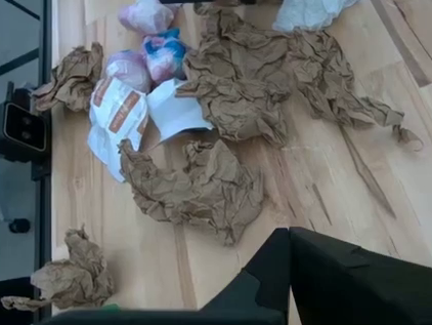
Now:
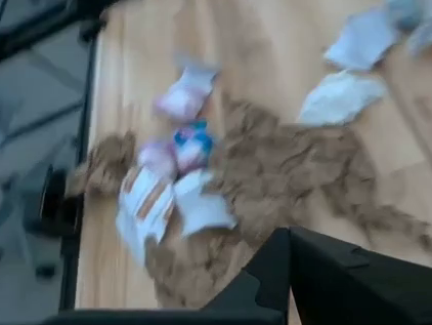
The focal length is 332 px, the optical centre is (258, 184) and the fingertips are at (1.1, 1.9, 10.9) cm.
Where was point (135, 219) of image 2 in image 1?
[108, 132]
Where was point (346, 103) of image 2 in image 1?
[325, 4]
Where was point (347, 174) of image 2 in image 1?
[325, 71]
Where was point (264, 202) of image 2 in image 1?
[241, 105]
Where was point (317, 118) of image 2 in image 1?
[294, 22]
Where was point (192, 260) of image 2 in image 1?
[170, 167]
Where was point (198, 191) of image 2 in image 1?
[172, 98]
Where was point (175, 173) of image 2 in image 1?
[148, 85]
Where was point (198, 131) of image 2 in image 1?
[169, 39]
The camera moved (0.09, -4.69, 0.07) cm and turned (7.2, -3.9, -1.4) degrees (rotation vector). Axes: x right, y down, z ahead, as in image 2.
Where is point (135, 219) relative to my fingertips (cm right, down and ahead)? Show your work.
Match in image 1: (108, 132)
Lens distortion: small
Without the rotation = (108, 132) rotated by (-7.2, 3.9, 1.4) degrees = (137, 172)
Shift in y = 172 − 219 = -47 px
Pixels from centre = 172 − 184 = -12 px
Depth = (focal length × move down − pixels from centre × move ahead) ÷ shift = (332 × (-4.69) − (-12) × 0.07) ÷ (-47) = (-1557.08 − (-0.84)) ÷ (-47) = -1556.24 ÷ (-47) = 33.1 cm
Right of the camera = (x − centre x) × depth ÷ focal length = (135 − 258) × 33.1 ÷ 332 = -12.3 cm
Down from the camera = (y − centre y) × depth ÷ focal length = (219 − 184) × 33.1 ÷ 332 = 3.5 cm
From the fingertips = (right, down, depth) − fingertips = (-12.3, 3.5, 33.1) − (1.1, 1.9, 10.9) = (-13.4, 1.6, 22.2) cm
If I closed now, would that point be between the fingertips? no
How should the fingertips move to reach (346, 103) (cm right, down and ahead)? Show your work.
Match in image 1: (325, 4)
Lens distortion: small
Without the rotation = (325, 4) rotated by (-7.2, 3.9, 1.4) degrees = (348, 54)
Shift in y = 54 − 103 = -49 px
Pixels from centre = 54 − 184 = -130 px
Depth = (focal length × move down − pixels from centre × move ahead) ÷ shift = (332 × (-4.69) − (-130) × 0.07) ÷ (-49) = (-1557.08 − (-9.1)) ÷ (-49) = -1547.98 ÷ (-49) = 31.6 cm
Right of the camera ≈ 8.5 cm
Down from the camera ≈ -7.8 cm
From the fingertips = (right, down, depth) − fingertips = (8.5, -7.8, 31.6) − (1.1, 1.9, 10.9) = (7.4, -9.7, 20.7) cm
If I closed now, would that point be between the fingertips? no
